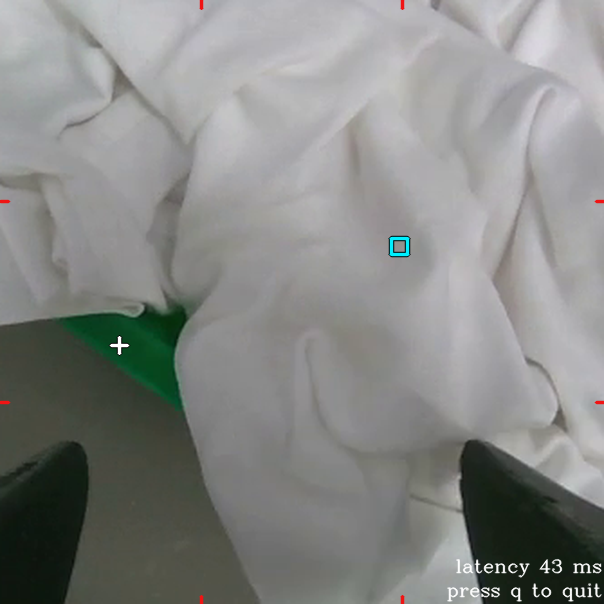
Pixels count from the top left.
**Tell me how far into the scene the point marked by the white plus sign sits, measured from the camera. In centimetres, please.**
roughly 17.0 cm

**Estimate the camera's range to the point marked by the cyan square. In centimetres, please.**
roughly 15.3 cm

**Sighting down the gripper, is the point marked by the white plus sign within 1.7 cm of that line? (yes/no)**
no

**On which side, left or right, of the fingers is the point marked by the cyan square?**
right

